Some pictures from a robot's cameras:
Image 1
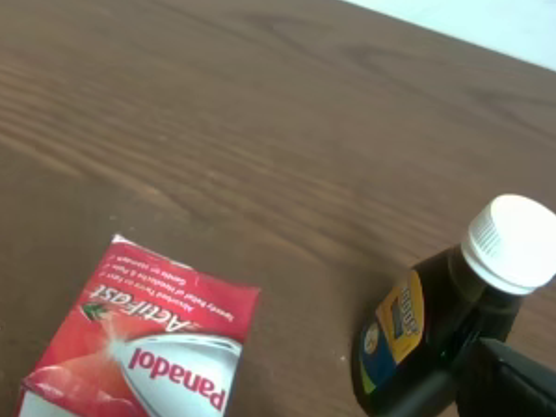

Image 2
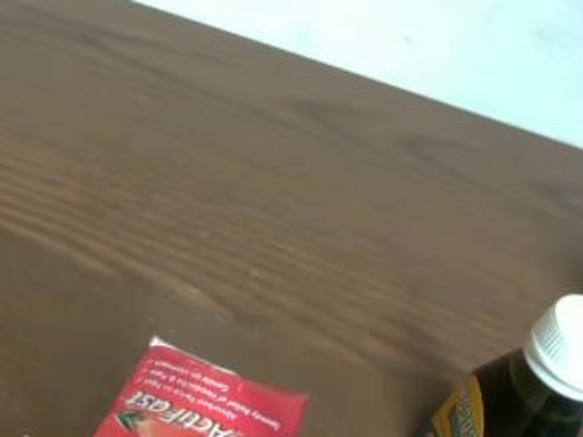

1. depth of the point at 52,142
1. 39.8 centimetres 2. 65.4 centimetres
1
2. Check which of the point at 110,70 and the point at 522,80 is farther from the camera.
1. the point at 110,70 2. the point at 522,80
2
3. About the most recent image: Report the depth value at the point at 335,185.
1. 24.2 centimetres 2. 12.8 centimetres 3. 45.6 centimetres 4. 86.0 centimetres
3
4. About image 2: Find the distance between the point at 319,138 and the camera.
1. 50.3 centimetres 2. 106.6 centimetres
1
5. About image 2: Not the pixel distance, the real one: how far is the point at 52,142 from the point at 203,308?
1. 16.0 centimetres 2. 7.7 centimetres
1
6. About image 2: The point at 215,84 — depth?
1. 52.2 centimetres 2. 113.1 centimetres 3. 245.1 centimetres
1
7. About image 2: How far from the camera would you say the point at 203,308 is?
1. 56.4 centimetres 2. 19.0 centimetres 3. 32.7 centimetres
3
